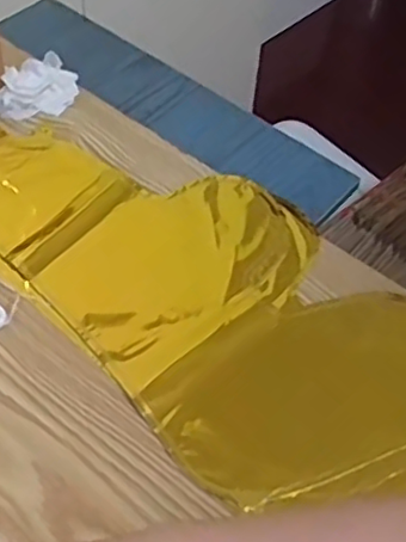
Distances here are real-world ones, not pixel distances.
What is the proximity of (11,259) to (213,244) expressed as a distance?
0.502ft

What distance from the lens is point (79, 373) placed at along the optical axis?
0.512 m

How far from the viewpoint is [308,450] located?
1.608 feet

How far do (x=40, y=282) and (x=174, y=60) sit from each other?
135.4 centimetres

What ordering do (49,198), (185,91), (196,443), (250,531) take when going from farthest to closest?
(185,91) → (49,198) → (196,443) → (250,531)

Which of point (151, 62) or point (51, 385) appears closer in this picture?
point (51, 385)

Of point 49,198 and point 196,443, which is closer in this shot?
point 196,443

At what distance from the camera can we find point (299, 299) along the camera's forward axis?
56.1 centimetres

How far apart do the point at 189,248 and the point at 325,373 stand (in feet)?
0.489

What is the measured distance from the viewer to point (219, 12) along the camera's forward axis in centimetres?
168.4

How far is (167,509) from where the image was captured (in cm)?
45.8

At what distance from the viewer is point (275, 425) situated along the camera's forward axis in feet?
1.623

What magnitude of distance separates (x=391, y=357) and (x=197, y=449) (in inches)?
5.80

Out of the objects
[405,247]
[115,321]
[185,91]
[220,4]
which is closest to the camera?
[115,321]

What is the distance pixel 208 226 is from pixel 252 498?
0.216 m

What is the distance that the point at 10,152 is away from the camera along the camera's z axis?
0.628 metres

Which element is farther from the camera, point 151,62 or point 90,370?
point 151,62

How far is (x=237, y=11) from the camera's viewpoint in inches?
66.32

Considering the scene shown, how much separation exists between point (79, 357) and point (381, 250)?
51.1cm

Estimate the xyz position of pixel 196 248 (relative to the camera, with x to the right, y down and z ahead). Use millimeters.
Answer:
(-5, -17, 581)

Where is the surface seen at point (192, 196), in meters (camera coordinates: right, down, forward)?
(-0.008, -0.061, 0.611)

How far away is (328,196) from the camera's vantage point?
0.704 metres

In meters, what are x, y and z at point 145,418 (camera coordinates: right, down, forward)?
(-0.037, 0.095, 0.492)
